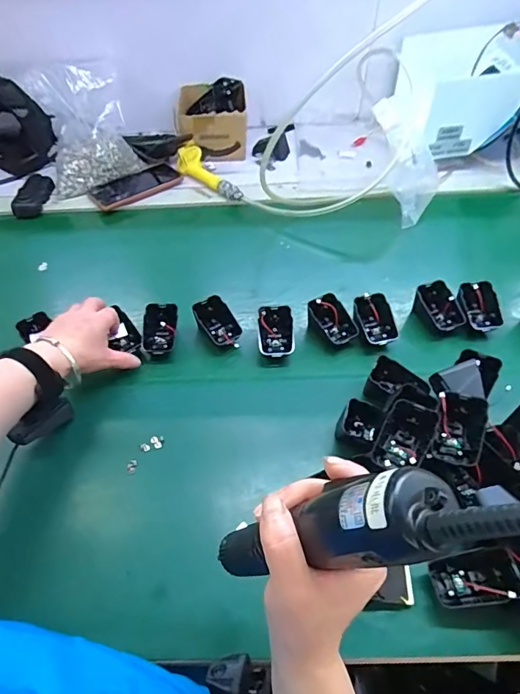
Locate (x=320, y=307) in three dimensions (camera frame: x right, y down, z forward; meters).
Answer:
(0.076, -0.049, 0.612)

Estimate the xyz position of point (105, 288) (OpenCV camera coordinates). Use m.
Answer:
(-0.295, -0.108, 0.856)

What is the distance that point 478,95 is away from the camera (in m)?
0.80

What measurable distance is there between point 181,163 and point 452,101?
46.4 cm

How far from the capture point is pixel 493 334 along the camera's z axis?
623 millimetres

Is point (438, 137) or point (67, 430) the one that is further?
point (438, 137)

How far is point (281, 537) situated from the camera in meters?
0.23

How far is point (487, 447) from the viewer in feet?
1.51

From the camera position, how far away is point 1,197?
826mm

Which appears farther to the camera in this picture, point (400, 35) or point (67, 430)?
point (400, 35)

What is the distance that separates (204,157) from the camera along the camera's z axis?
2.915 feet

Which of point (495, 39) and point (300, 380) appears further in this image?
point (495, 39)

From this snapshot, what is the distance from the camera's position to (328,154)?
93.7 centimetres

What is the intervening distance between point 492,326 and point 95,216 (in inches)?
25.51

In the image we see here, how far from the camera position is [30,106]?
33.91 inches

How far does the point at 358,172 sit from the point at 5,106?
0.66 m

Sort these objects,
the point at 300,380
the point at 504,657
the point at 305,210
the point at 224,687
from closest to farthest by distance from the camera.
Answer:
the point at 224,687 < the point at 504,657 < the point at 300,380 < the point at 305,210

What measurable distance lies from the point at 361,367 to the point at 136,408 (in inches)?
11.18

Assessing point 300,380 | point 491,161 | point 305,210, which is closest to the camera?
point 300,380

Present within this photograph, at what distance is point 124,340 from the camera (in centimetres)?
58.8

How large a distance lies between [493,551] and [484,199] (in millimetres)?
637

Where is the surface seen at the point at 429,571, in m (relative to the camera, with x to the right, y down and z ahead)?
(0.157, 0.210, 0.418)

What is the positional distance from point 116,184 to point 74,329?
1.479ft
